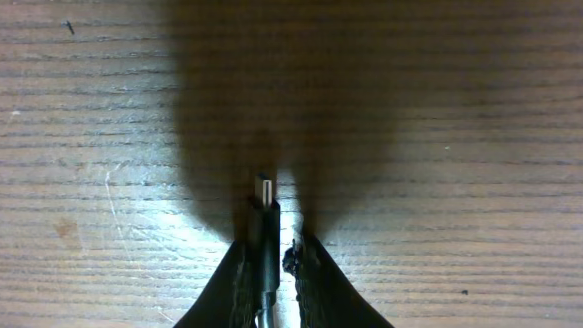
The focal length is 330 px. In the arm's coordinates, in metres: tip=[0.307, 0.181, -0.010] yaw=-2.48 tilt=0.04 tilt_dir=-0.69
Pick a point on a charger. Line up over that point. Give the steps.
Charger: pixel (264, 208)
Going straight down, the gripper lands at: (265, 265)
Error right in the image ~ 0.000 m
Error up in the image ~ 0.020 m
Image right, in the arm's axes = (cos(yaw), sin(yaw)) = (cos(-2.48), sin(-2.48)) = (-0.789, -0.614)
Image up, in the arm's axes = (-sin(yaw), cos(yaw)) = (0.614, -0.789)
Move = error right * image right + error up * image up = 0.000 * (-0.789, -0.614) + 0.020 * (0.614, -0.789) = (0.012, -0.016) m
New position = tip + move = (0.307, 0.181) + (0.012, -0.016) = (0.319, 0.165) m
Length of the move = sqrt(0.012**2 + (-0.016)**2) = 0.02000 m
Lined up already (within 0.02 m)? 0.02000 >= 0.02, so no
